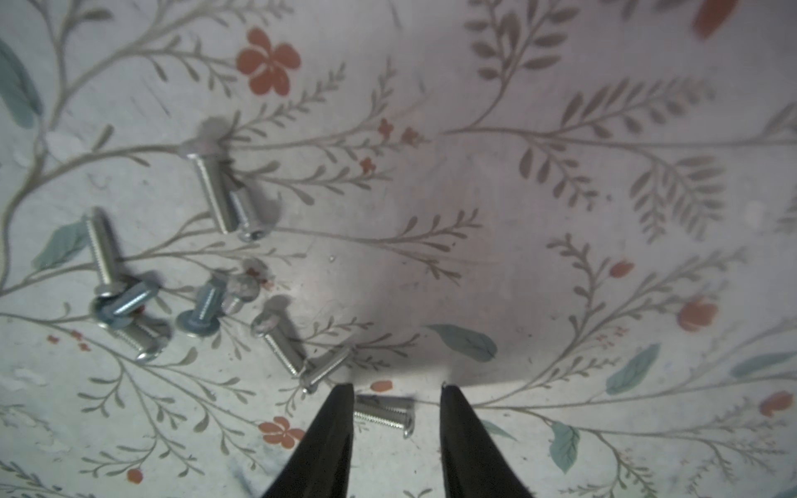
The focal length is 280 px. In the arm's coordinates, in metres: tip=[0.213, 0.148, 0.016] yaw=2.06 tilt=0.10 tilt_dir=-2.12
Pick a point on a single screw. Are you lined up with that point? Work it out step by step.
Single screw: pixel (383, 415)
Where the gripper would land: (397, 380)
Gap right in the image: about -0.005 m
Gap up in the image: about -0.016 m
Image right, in the arm's axes = (cos(yaw), sin(yaw)) = (cos(2.06), sin(2.06)) = (-0.470, 0.883)
Image up, in the arm's axes = (-sin(yaw), cos(yaw)) = (-0.883, -0.470)
Move = gap right * image right + gap up * image up = -0.005 * (-0.470, 0.883) + (-0.016) * (-0.883, -0.470) = (0.016, 0.003) m
New position = tip + move = (0.213, 0.148) + (0.016, 0.003) = (0.229, 0.151) m
Length of the move = sqrt(0.016^2 + 0.003^2) = 0.016 m
Lined up (within 0.02 m)? 0.016 < 0.02, so yes
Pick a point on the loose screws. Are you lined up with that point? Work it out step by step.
Loose screws: pixel (203, 310)
Where the gripper would land: (397, 380)
Gap right in the image: about -0.060 m
Gap up in the image: about 0.032 m
Image right, in the arm's axes = (cos(yaw), sin(yaw)) = (cos(2.06), sin(2.06)) = (-0.470, 0.883)
Image up, in the arm's axes = (-sin(yaw), cos(yaw)) = (-0.883, -0.470)
Move = gap right * image right + gap up * image up = -0.060 * (-0.470, 0.883) + 0.032 * (-0.883, -0.470) = (0.000, -0.068) m
New position = tip + move = (0.213, 0.148) + (0.000, -0.068) = (0.213, 0.080) m
Length of the move = sqrt(0.000^2 + (-0.068)^2) = 0.068 m
Lined up (within 0.02 m)? 0.068 >= 0.02, so no
